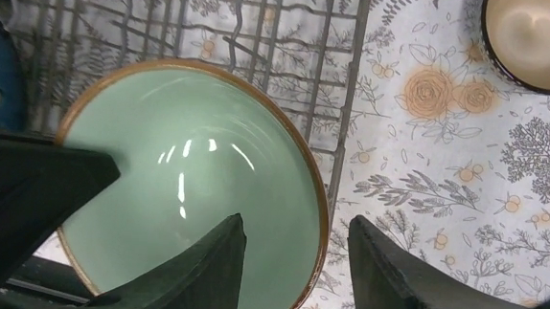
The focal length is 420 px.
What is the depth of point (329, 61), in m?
0.361
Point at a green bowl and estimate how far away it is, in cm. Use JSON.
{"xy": [207, 147], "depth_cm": 18.4}
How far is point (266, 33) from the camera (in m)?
0.363
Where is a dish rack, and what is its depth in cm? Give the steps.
Location: (252, 6)
Endpoints: (4, 21), (356, 79)
Size in pixels = sqrt((356 - 4)^2 + (79 - 21)^2) = 357 px
Actual size ≈ 29.2 cm
Depth = focal length * actual size / size in pixels = 420 * 29.2 / 357 = 34.4 cm
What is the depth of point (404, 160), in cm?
36.1
